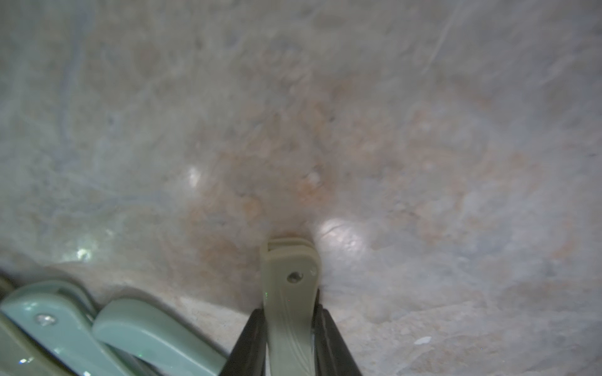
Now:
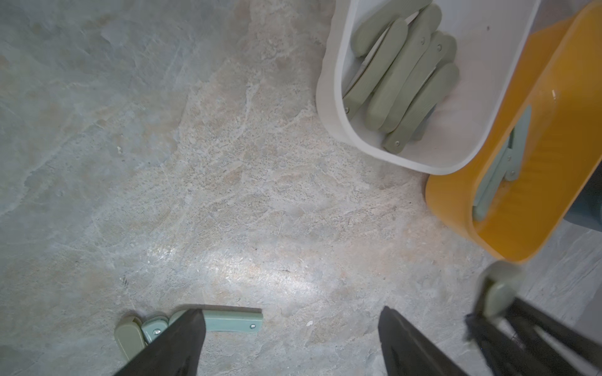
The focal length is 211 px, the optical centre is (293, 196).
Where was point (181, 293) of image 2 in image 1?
[87, 231]
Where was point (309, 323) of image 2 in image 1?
[422, 341]
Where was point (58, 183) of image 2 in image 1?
out of view
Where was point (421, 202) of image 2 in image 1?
out of view
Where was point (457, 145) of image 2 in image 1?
out of view
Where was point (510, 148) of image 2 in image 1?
out of view
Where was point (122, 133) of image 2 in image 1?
out of view
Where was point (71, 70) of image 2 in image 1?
out of view
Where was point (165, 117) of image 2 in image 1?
out of view
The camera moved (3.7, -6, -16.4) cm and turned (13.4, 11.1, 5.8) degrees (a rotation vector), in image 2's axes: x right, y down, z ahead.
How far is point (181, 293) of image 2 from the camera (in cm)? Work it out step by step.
Match in image 1: (87, 231)
Lens distortion: small, but non-square pixels can throw off triangulation
Depth ~ 21.4 cm
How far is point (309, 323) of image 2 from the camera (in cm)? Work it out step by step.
Match in image 1: (422, 341)
Lens distortion: small, but non-square pixels can throw off triangulation
Depth ~ 27.1 cm
